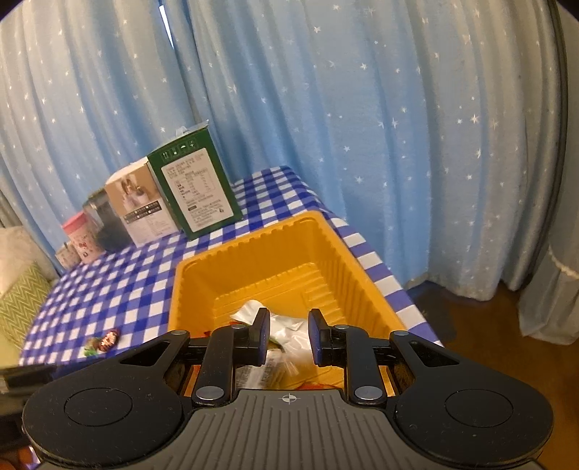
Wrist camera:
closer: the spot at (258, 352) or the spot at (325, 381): the spot at (258, 352)
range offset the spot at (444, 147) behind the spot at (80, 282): 0.155 meters
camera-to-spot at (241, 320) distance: 0.304 meters
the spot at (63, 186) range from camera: 0.841 meters
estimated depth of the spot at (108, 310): 0.434 meters
